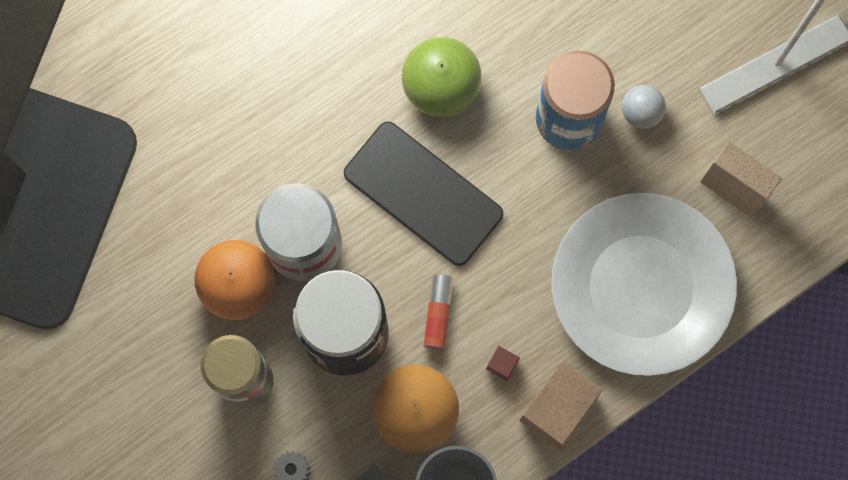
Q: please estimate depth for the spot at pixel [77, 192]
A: 1.64 metres or so.
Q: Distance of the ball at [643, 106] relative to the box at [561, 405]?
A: roughly 0.30 metres
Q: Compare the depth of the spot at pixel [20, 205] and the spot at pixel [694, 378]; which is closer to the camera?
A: It's the spot at pixel [20, 205].
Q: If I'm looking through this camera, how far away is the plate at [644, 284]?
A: Around 1.63 metres.
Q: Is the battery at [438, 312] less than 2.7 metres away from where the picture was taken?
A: yes
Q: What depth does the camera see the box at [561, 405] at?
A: The camera is 1.55 metres from the box at [561, 405].
